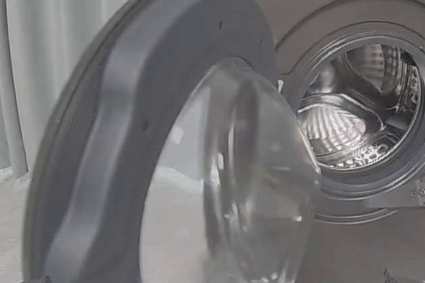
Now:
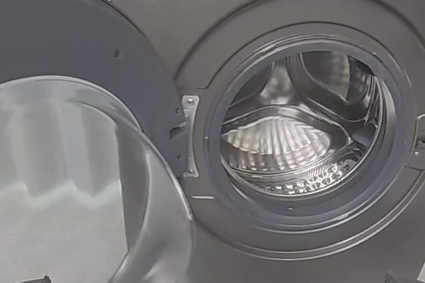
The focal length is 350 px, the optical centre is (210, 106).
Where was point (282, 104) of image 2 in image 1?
[326, 93]
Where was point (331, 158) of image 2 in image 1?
[367, 142]
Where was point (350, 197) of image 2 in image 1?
[396, 168]
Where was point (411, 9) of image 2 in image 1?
out of view
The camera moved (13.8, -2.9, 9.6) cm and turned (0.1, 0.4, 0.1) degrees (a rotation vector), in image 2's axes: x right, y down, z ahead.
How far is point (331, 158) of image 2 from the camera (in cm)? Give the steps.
In image 1: (367, 142)
Lens distortion: too large to triangulate
Depth by eye ≈ 70.6 cm
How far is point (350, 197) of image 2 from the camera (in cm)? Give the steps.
In image 1: (396, 168)
Lens distortion: too large to triangulate
Depth by eye ≈ 57.8 cm
